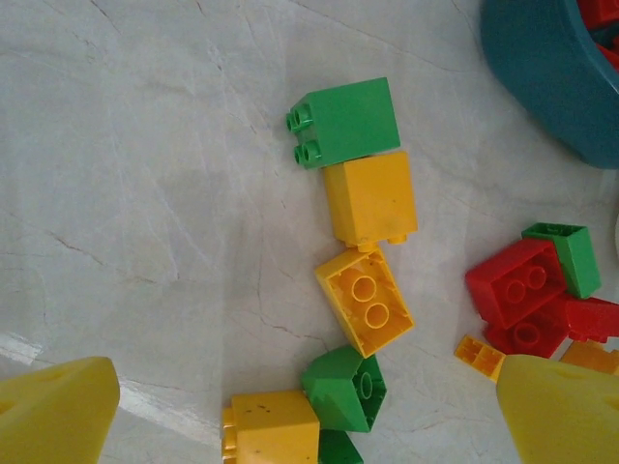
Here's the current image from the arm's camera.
The red plastic building brick seen at (520, 277) vs. the green brick seen at (344, 123): which is farther from the gripper fingertips?

red plastic building brick

The red plastic building brick seen at (520, 277) won't move. To reach it, does the yellow lego seen at (368, 188) go up or down in the image?

down

Pretend the robot grabs the yellow lego seen at (368, 188) and brings it to the red plastic building brick seen at (520, 277). Does the gripper carry it left or right in the frame?

right

